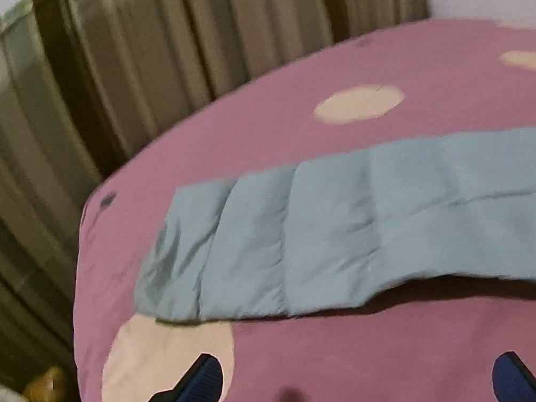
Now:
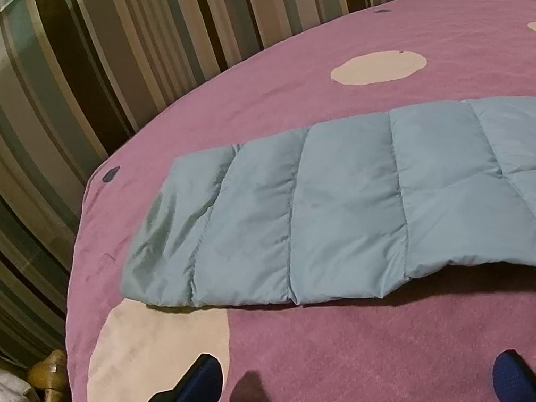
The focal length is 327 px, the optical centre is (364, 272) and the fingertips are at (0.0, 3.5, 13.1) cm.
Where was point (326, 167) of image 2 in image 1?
[313, 200]
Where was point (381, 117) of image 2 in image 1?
[360, 155]
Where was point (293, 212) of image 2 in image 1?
[285, 239]
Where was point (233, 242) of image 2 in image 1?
[234, 264]
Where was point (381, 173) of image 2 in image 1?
[359, 204]
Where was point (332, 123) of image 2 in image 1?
[318, 159]
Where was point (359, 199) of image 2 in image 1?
[340, 226]
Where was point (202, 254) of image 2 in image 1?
[207, 275]
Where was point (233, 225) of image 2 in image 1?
[233, 250]
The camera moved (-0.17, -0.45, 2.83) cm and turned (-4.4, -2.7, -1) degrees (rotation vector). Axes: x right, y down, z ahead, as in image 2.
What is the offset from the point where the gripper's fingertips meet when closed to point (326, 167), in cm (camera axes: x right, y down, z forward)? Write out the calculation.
In image 1: (313, 200)
Lens distortion: small
Without the rotation = (313, 200) rotated by (4.4, 2.7, 1) degrees = (329, 173)
Shift in y = 173 − 167 = 6 px, too small to triangulate
Depth by eye ≈ 15.8 cm
Right of the camera ≈ -1.9 cm
Down from the camera ≈ -5.3 cm
Offset = (right, down, depth) − fingertips = (-1.9, -5.3, 15.8) − (0.0, 3.5, 13.1) = (-1.9, -8.8, 2.7) cm
If I closed now, would that point be between the fingertips? no
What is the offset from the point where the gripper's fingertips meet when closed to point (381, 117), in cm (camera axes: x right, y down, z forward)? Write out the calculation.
In image 1: (360, 155)
Lens distortion: too large to triangulate
Depth by eye ≈ 17.8 cm
Right of the camera ≈ 1.0 cm
Down from the camera ≈ -9.1 cm
Offset = (right, down, depth) − fingertips = (1.0, -9.1, 17.8) − (0.0, 3.5, 13.1) = (1.0, -12.6, 4.7) cm
If I closed now, would that point be between the fingertips? no
